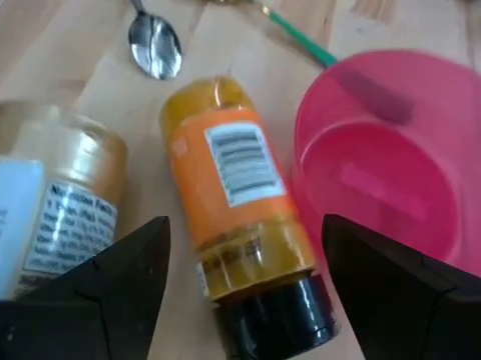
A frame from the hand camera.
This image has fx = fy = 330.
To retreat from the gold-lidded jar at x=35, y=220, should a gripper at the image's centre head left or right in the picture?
right
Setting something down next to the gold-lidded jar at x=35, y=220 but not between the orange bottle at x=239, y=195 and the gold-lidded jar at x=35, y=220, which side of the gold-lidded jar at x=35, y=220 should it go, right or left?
left
